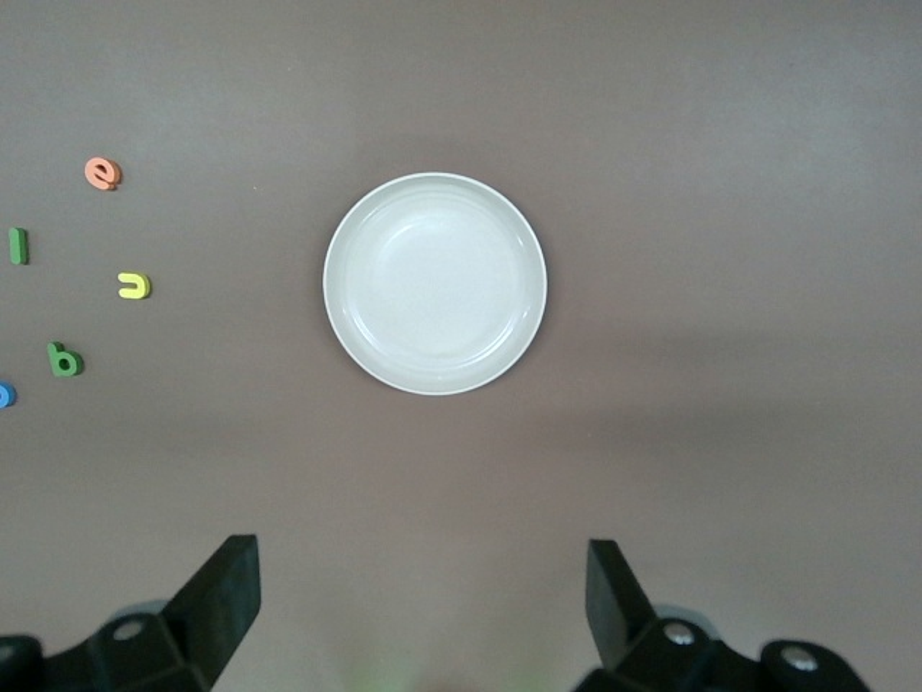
<question>What distance is the plate at (434, 283) from the robot's fingertips?
A. 27.2 inches B. 51.1 inches C. 14.5 inches</question>
<answer>C</answer>
